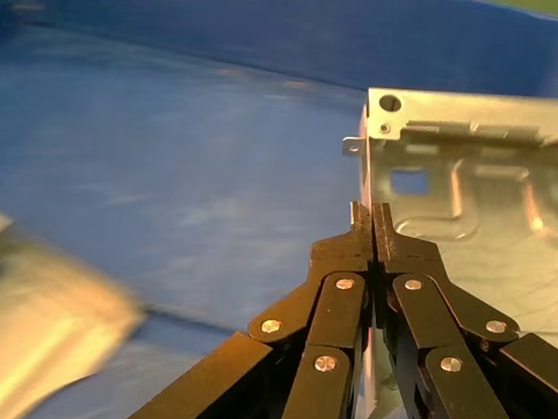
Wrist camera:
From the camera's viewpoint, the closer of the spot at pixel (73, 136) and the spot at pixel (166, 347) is the spot at pixel (166, 347).
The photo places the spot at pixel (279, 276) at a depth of 253 millimetres.
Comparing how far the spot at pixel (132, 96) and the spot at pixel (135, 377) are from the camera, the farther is the spot at pixel (132, 96).
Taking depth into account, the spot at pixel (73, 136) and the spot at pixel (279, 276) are 152 millimetres apart.
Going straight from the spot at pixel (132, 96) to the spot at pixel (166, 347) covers 171 millimetres.
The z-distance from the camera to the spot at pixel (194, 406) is 81 millimetres.
